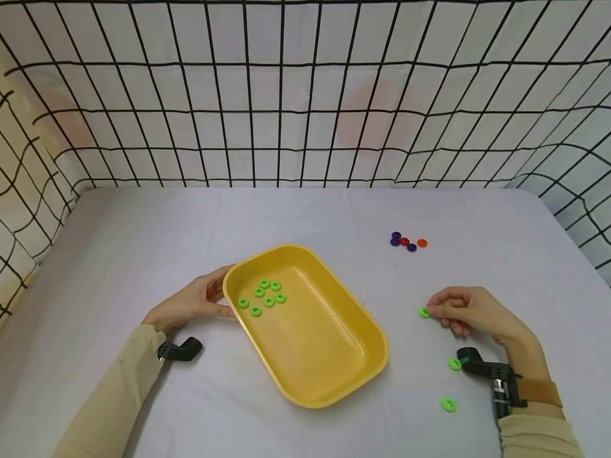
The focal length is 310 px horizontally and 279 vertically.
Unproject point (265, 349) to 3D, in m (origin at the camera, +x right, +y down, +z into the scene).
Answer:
(-0.060, 0.200, 0.454)

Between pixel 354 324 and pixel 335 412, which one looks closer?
pixel 335 412

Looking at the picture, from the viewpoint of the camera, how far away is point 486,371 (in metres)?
0.444

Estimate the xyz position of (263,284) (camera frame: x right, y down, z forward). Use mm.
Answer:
(-71, 106, 517)

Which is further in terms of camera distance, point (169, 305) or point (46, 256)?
point (46, 256)

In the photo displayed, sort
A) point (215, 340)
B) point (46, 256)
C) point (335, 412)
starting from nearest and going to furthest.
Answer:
point (335, 412)
point (215, 340)
point (46, 256)

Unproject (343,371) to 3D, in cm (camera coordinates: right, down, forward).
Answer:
(5.2, 22.2, 44.0)

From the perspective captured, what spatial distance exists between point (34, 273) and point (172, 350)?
0.316m

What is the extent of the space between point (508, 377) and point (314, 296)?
27.0 centimetres

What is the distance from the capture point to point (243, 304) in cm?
49.2

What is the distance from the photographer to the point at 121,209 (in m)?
0.606

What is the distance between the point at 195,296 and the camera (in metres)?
0.443

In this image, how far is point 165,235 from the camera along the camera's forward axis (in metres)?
0.586

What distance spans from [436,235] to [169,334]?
0.517 meters

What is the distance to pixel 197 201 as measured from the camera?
0.646 metres

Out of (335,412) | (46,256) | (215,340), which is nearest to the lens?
(335,412)

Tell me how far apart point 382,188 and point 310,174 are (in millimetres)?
164

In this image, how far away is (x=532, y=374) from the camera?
414 millimetres

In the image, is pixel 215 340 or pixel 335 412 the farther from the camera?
pixel 215 340

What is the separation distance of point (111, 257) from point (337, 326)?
42.7 cm

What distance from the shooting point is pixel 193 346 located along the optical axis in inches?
16.62

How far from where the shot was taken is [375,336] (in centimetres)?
47.5

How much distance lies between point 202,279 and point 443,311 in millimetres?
374
